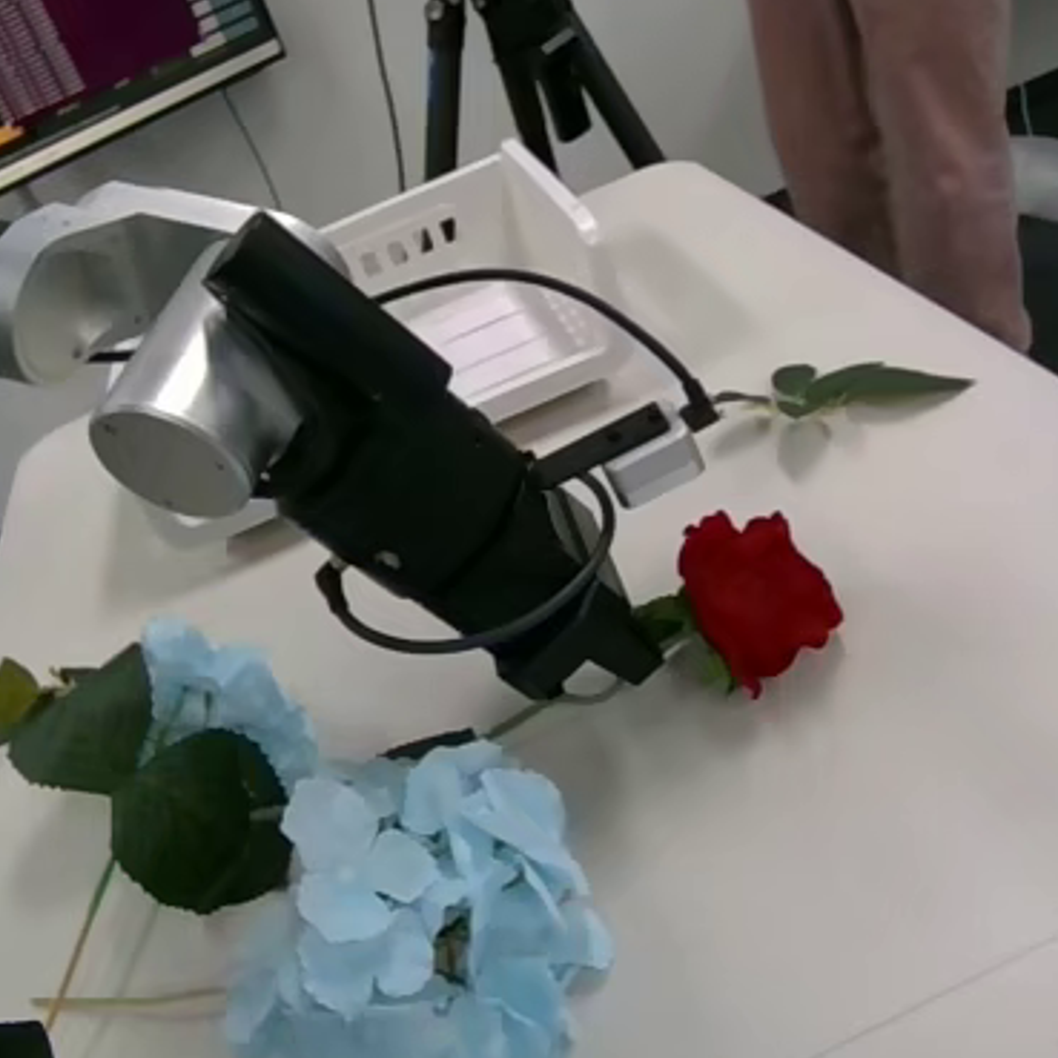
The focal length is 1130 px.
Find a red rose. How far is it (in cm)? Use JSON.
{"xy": [755, 597], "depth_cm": 52.1}
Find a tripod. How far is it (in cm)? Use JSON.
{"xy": [546, 64], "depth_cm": 121.0}
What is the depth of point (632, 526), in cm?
68.8
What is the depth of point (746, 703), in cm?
54.4
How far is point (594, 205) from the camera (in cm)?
112.1
